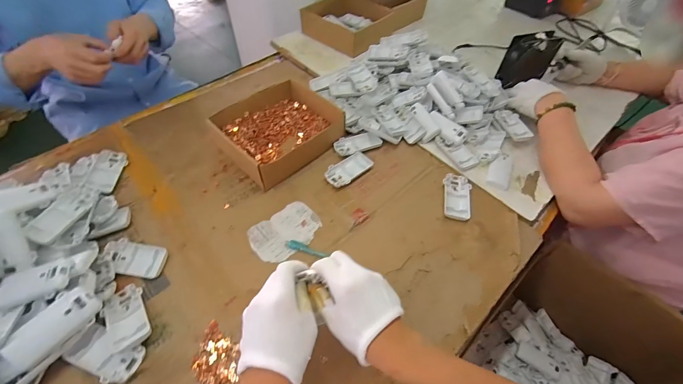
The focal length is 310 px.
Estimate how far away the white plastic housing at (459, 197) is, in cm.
57.9
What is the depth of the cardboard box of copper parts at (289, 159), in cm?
63.4
